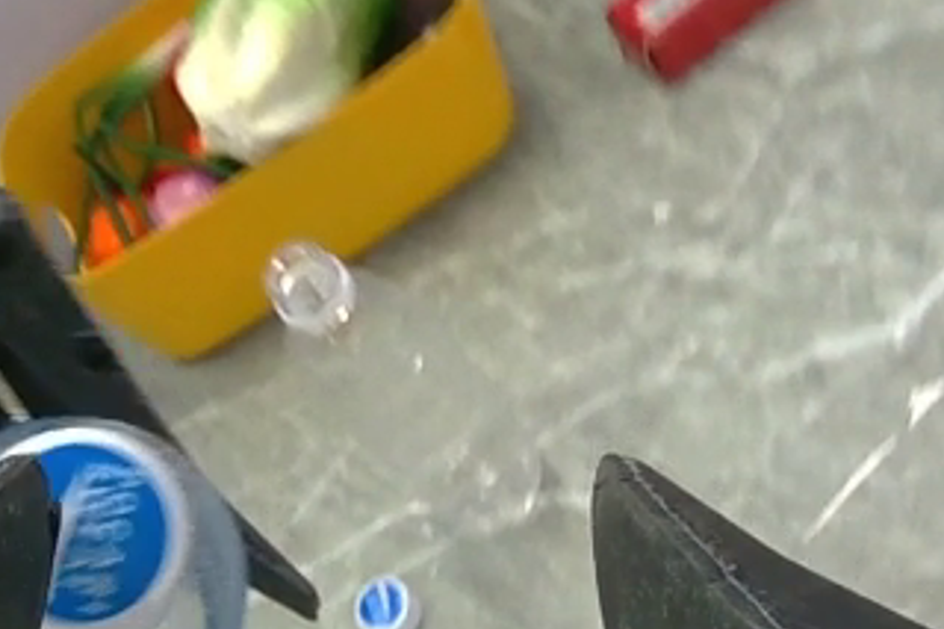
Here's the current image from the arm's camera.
Moving sideways, through which edge could the bottle @ 143,621 leave the frame only after the longer trip: left or right?
=> right
If the bottle @ 143,621 were shoved to the left across the picture, would it head toward the edge or the middle?
=> the edge
